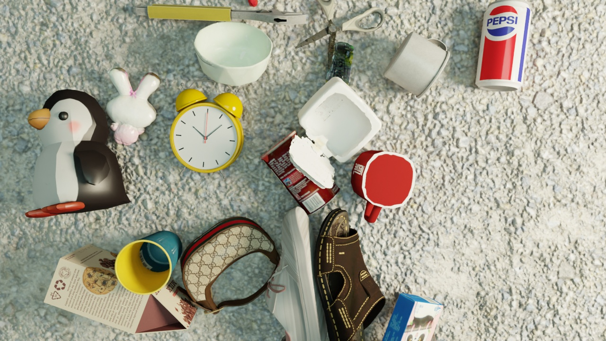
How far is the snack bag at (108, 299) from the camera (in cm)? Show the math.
Edges: (55, 268), (193, 318)
Real span ≈ 22.8 cm
Span in the image = √((193 − 55)² + (318 − 268)²) = 147 px
Focal length ≈ 430 px
Distance = focal length × real span ÷ span in the image = 430 × 22.8 ÷ 147 = 66.7 cm
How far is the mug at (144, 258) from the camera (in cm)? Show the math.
Edges: (114, 262), (177, 262)
Real span ≈ 9.5 cm
Span in the image = 177 − 114 = 63 px
Distance = focal length × real span ÷ span in the image = 430 × 9.5 ÷ 63 = 64.8 cm
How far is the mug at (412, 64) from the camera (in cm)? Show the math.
Edges: (435, 39), (405, 89)
Real span ≈ 9.4 cm
Span in the image = √((435 − 405)² + (89 − 39)²) = 58 px
Distance = focal length × real span ÷ span in the image = 430 × 9.4 ÷ 58 = 69.7 cm
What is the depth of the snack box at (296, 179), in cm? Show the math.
Edges: (277, 143), (325, 204)
Real span ≈ 12.4 cm
Span in the image = √((325 − 277)² + (204 − 143)²) = 78 px
Distance = focal length × real span ÷ span in the image = 430 × 12.4 ÷ 78 = 68.4 cm
